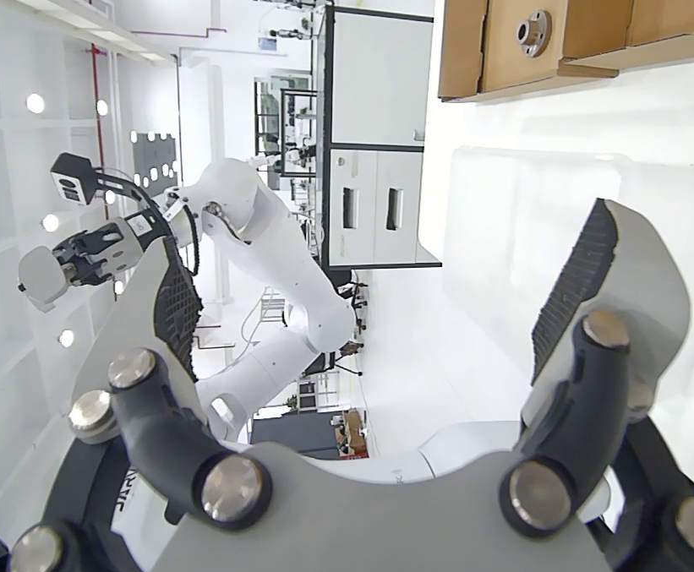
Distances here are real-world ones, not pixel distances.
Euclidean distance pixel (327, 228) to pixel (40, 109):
530 cm.
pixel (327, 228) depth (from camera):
113 cm.
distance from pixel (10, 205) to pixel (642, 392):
576 cm.
